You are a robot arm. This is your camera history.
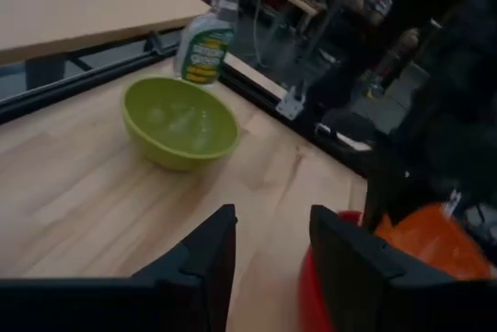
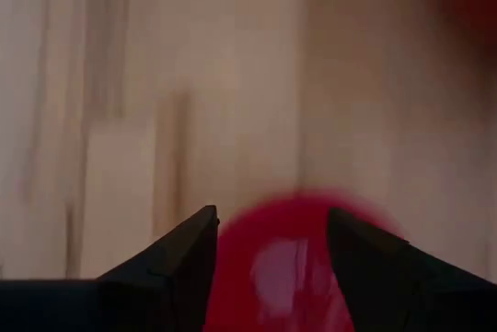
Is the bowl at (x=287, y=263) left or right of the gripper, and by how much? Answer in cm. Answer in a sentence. For the fingers to line up with the bowl at (x=287, y=263), the hand should shift 1.2 cm to the right.
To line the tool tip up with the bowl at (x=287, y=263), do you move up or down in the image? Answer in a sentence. In my own camera frame, to point at the bowl at (x=287, y=263) I have to go down.
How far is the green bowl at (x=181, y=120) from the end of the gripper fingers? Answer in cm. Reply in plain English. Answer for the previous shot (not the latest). Straight-line range from the fingertips to the green bowl at (x=181, y=120): 44.9 cm.
